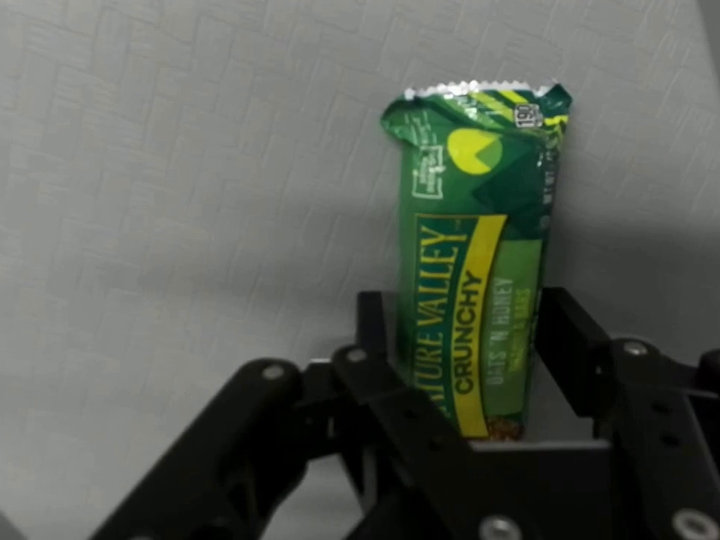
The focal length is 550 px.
<question>How far is the surface at [491, 40] from me, looking through this camera, in cm?</question>
<answer>Roughly 15.1 centimetres.</answer>
<question>Can you estimate how far the surface at [678, 454] is from the green packet @ [475, 247], in cm?</question>
<answer>Roughly 7.2 centimetres.</answer>
<question>i need the depth for the green packet @ [475, 247]
Measure in cm.</question>
<answer>Roughly 14.4 centimetres.</answer>
<question>What distance is there between the surface at [522, 244] and the surface at [280, 126], in cm?</question>
<answer>Roughly 7.4 centimetres.</answer>
<question>Depth estimate for the surface at [82, 418], please. Measure in cm.</question>
<answer>Roughly 17.9 centimetres.</answer>
